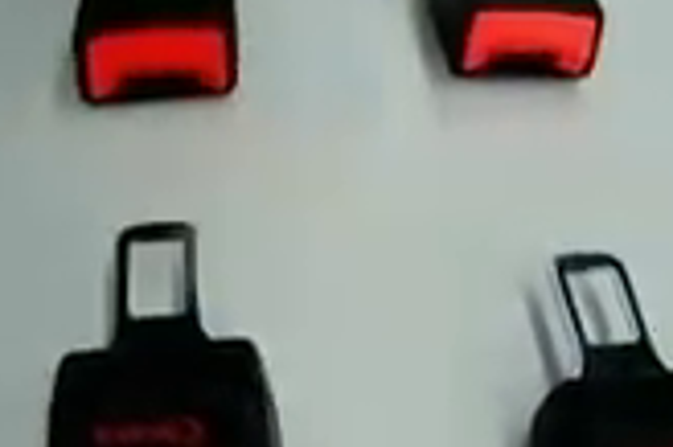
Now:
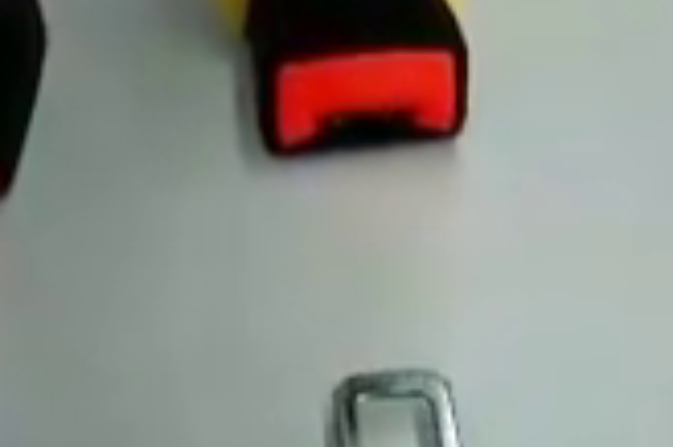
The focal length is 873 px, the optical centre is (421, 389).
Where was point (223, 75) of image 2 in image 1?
[397, 11]
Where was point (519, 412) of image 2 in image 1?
[648, 271]
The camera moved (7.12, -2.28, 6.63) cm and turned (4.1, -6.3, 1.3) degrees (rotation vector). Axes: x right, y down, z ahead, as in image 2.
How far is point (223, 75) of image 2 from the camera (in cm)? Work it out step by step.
Same point in image 1: (397, 11)
Lens distortion: too large to triangulate
Depth by eye ≈ 22.4 cm
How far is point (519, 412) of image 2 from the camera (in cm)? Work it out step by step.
Same point in image 1: (648, 271)
Lens distortion: too large to triangulate
Depth by eye ≈ 16.7 cm
